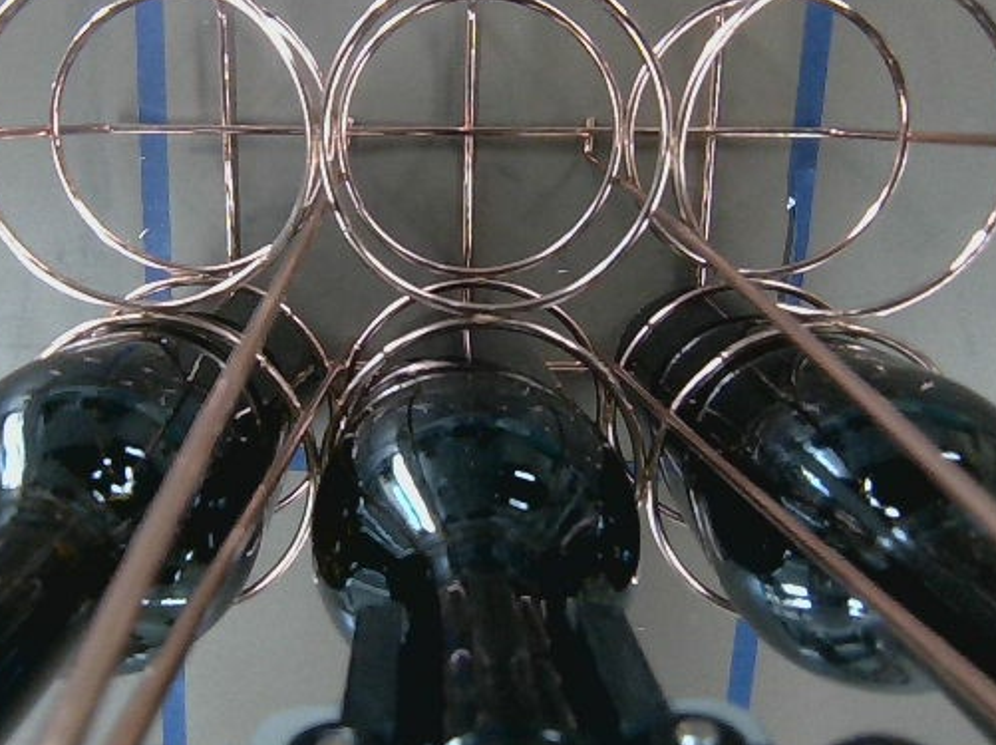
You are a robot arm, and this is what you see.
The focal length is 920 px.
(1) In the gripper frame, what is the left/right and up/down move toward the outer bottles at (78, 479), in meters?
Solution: left by 0.077 / up by 0.027
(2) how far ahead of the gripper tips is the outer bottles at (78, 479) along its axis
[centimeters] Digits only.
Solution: 1.8
